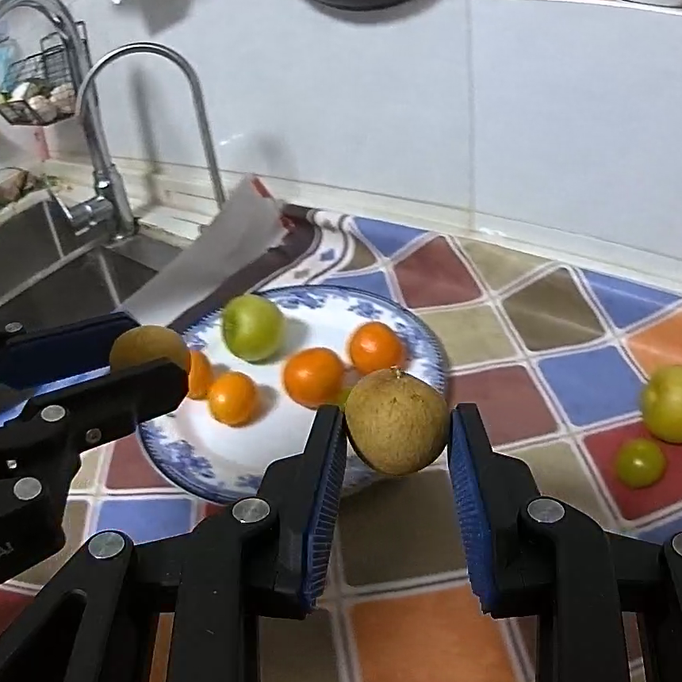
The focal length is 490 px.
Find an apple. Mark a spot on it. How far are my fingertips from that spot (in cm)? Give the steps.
Where the fingertips would meet: pixel (400, 421), depth ≈ 12.9 cm
Apple: pixel (250, 318), depth ≈ 34.0 cm
Forward = object depth − fingertip depth = 34.0 − 12.9 = 21.1 cm
Right of the fingertips ≈ -10.5 cm
Down from the fingertips ≈ -1.4 cm
Distance = √(forward² + right² + down²) = √(21.1² + (-10.5)² + (-1.4)²) = 23.6 cm
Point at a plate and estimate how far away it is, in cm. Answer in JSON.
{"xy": [206, 458], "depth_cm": 27.5}
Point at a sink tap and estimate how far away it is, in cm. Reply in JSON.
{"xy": [101, 204], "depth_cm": 57.9}
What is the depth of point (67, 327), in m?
0.14
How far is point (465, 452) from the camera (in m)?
0.10
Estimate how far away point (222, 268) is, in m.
0.46
